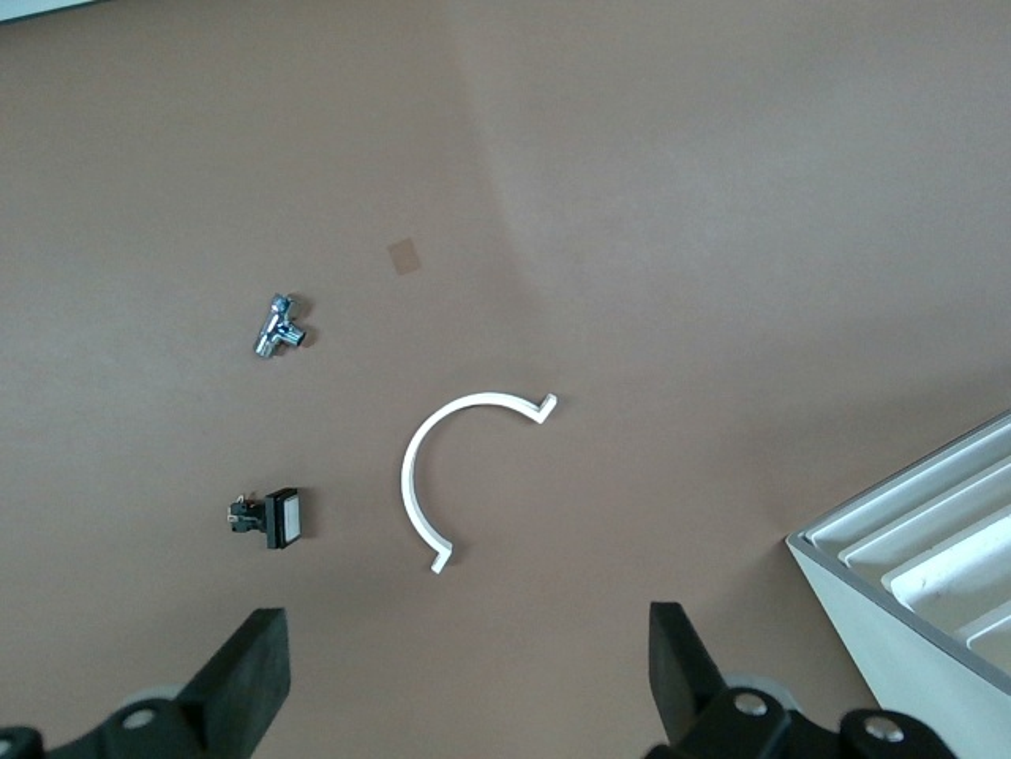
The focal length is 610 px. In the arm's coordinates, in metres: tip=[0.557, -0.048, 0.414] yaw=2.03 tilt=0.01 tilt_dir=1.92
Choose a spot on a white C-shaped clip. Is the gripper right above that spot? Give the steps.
White C-shaped clip: pixel (482, 399)
Spot straight below the gripper: (494, 412)
Offset right in the picture ≈ -0.011 m
Offset up in the picture ≈ 0.014 m
Picture right, in the arm's axes = (cos(yaw), sin(yaw)) = (cos(2.03), sin(2.03)) = (-0.443, 0.896)
Picture up, in the arm's axes = (-sin(yaw), cos(yaw)) = (-0.896, -0.443)
Move = offset right * picture right + offset up * picture up = -0.011 * (-0.443, 0.896) + 0.014 * (-0.896, -0.443) = (-0.008, -0.016) m
Target = tip + move = (0.557, -0.048) + (-0.008, -0.016) = (0.549, -0.064) m
Length of the move = sqrt((-0.008)^2 + (-0.016)^2) = 0.018 m
Lined up (within 0.02 m)? 0.018 < 0.02, so yes
